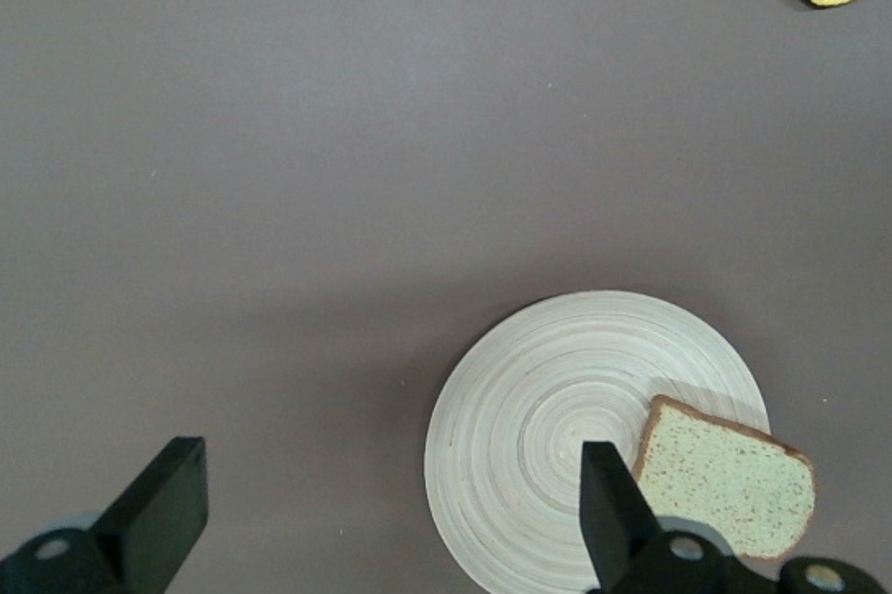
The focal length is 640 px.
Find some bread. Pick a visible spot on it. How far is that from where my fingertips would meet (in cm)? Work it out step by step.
Where the fingertips would meet: pixel (397, 452), depth ≈ 16.4 cm
Bread: pixel (714, 472), depth ≈ 53.4 cm
Forward = object depth − fingertip depth = 53.4 − 16.4 = 37.0 cm
Right of the fingertips ≈ 24.5 cm
Down from the fingertips ≈ 15.7 cm
Distance = √(forward² + right² + down²) = √(37.0² + 24.5² + 15.7²) = 47.1 cm
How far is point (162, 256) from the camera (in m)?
0.540
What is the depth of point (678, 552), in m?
0.103
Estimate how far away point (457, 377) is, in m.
0.548
